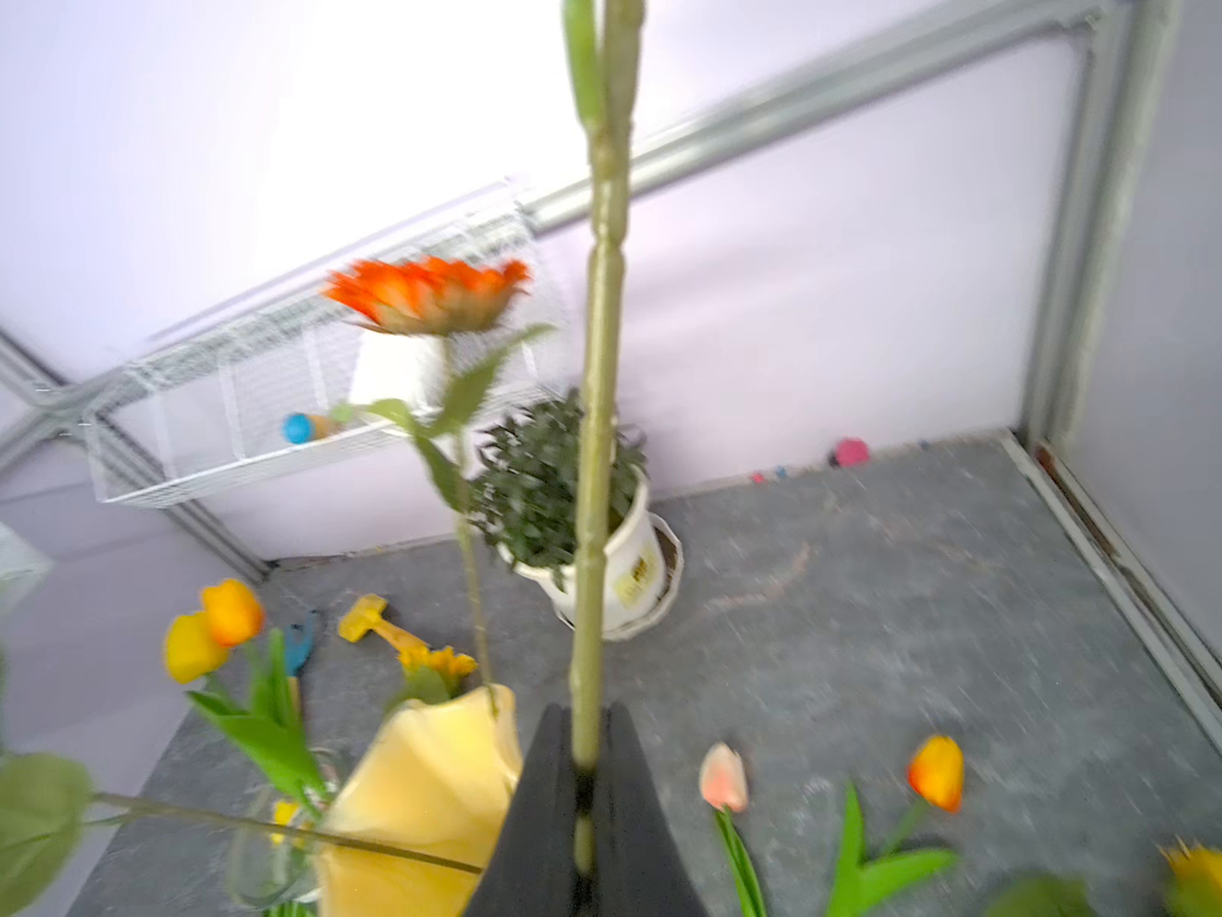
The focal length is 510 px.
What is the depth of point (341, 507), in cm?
81.6
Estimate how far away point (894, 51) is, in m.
0.362
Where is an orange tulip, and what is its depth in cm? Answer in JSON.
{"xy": [936, 769], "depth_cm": 36.9}
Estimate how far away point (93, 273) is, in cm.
59.0
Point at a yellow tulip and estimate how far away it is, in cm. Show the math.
Position in the image: (193, 654)
Edge pixels: (172, 622), (205, 673)
Size in the image = √((205 - 172)² + (673 - 622)²) = 61 px
True size ≈ 4.2 cm
Depth = focal length × true size / size in the image = 510 × 4.2 / 61 = 35.1 cm
